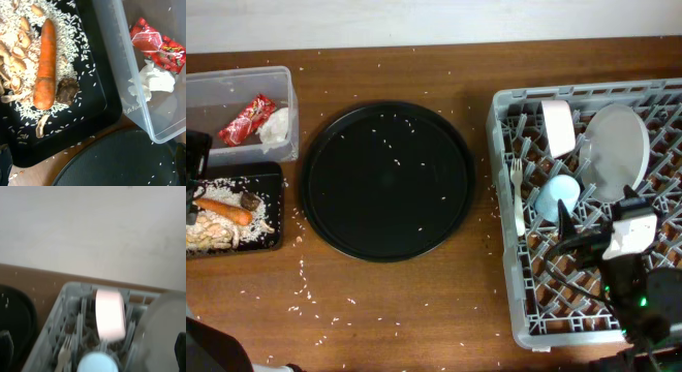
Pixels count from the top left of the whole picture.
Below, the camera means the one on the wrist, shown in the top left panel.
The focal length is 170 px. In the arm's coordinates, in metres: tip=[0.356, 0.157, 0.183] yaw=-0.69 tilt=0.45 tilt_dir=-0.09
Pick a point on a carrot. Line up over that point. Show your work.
Carrot: at (45, 65)
Spot straight below the gripper: (52, 95)
Offset right in the image ~ -0.007 m
Offset up in the image ~ 0.042 m
Image right, in the arm's axes = (cos(yaw), sin(yaw)) = (cos(-0.69), sin(-0.69)) = (0.771, -0.637)
Image up, in the arm's axes = (-sin(yaw), cos(yaw)) = (0.637, 0.771)
Move = offset right * image right + offset up * image up = -0.007 * (0.771, -0.637) + 0.042 * (0.637, 0.771) = (0.021, 0.037) m
Target = tip + move = (0.356, 0.157) + (0.021, 0.037) = (0.377, 0.194) m
Distance to move = sqrt(0.021**2 + 0.037**2) = 0.043 m
Already lined up (within 0.02 m)? 0.043 >= 0.02, so no
